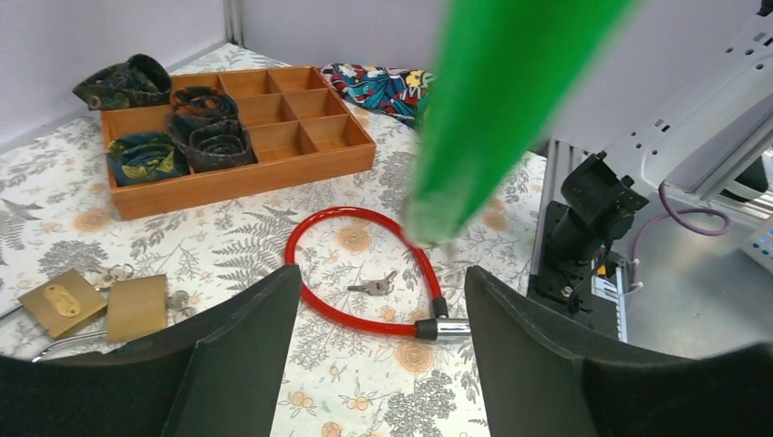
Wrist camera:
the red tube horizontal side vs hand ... Left.
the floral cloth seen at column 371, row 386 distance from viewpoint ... 15 inches.
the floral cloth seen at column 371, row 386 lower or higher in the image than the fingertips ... Lower.
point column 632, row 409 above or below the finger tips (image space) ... Below.
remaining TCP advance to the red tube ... 4 inches.
